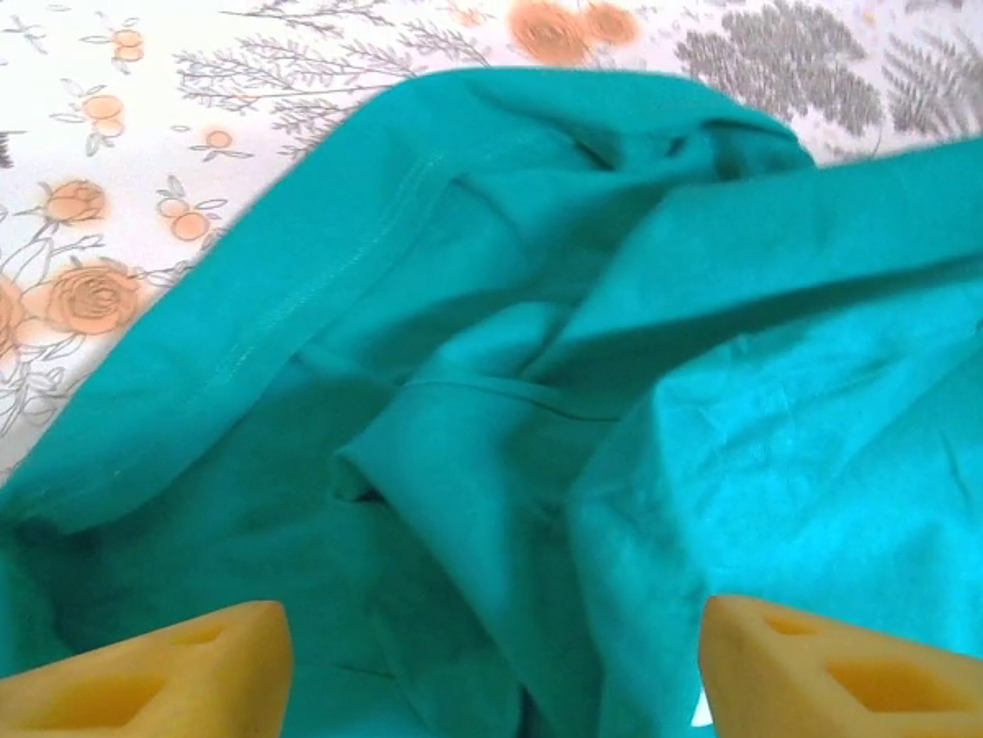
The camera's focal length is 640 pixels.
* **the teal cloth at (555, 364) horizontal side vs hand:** Right.
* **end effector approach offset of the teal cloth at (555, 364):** 11.2 cm.
